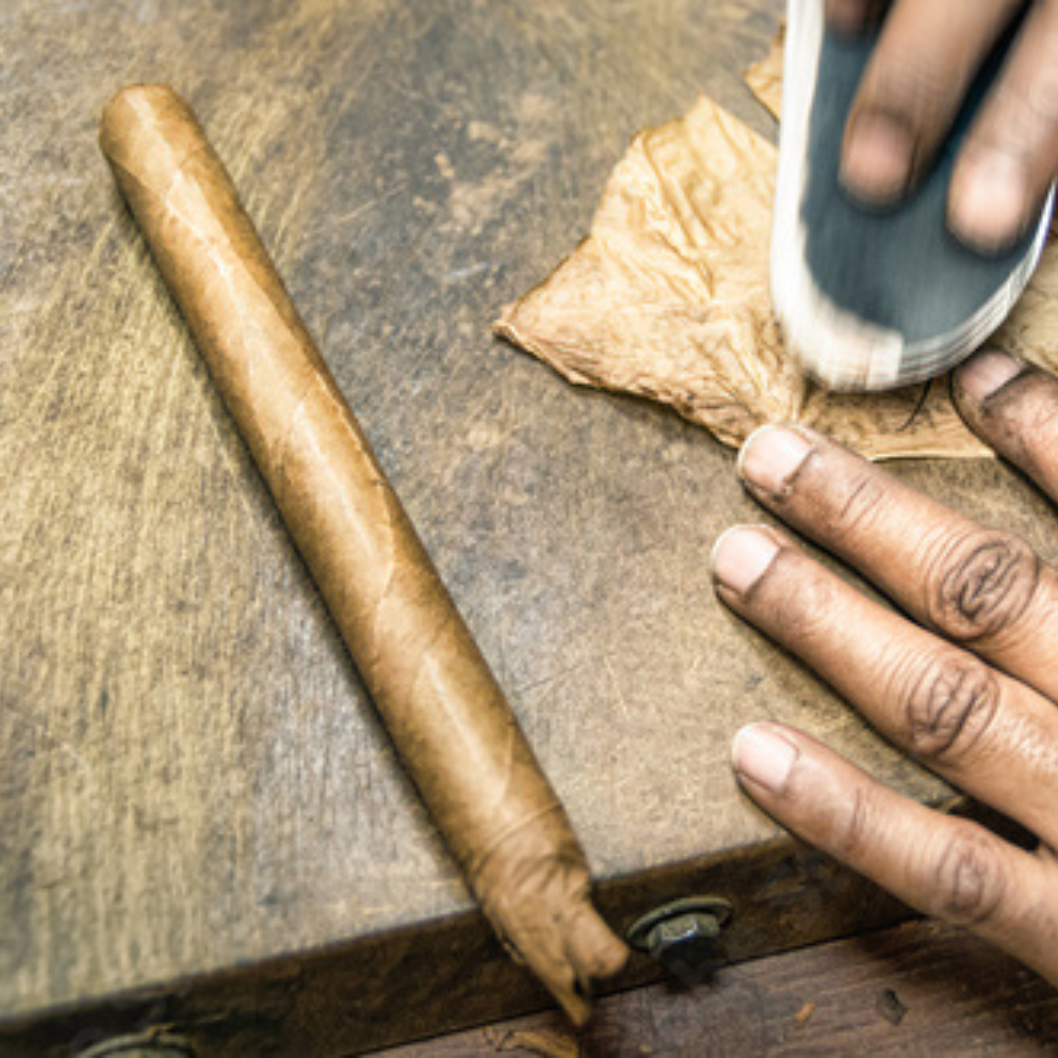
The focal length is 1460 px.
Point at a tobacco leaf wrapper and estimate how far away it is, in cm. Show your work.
Pixel: (359, 554)
Edges: (129, 87), (583, 1014)
Size in pixels = √((583 − 129)² + (1014 − 87)²) = 1032 px
Real size ≈ 16.7 cm
Distance from the camera = focal length × real size / size in pixels = 1460 × 16.7 / 1032 = 23.6 cm
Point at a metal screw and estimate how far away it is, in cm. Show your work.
Pixel: (685, 934)
Edges: (637, 947), (727, 918)
Size in pixels = √((727 − 637)² + (947 − 918)²) = 95 px
Real size ≈ 1.6 cm
Distance from the camera = focal length × real size / size in pixels = 1460 × 1.6 / 95 = 24.6 cm
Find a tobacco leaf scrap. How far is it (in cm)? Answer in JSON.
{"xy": [727, 327], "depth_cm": 27.9}
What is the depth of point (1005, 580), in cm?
24.6
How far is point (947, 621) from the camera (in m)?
0.250
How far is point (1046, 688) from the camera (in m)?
0.247
